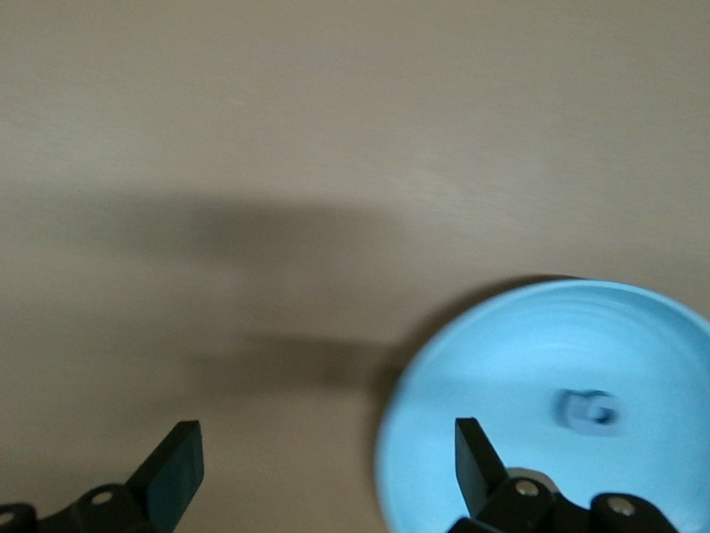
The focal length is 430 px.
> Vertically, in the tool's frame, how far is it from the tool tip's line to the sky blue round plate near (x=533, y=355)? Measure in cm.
up 0.4
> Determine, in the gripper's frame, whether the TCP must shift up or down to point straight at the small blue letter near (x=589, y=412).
down
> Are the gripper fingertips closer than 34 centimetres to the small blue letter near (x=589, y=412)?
Yes.
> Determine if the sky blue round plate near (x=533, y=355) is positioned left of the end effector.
No.
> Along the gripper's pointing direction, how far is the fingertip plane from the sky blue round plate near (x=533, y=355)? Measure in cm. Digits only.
6.9
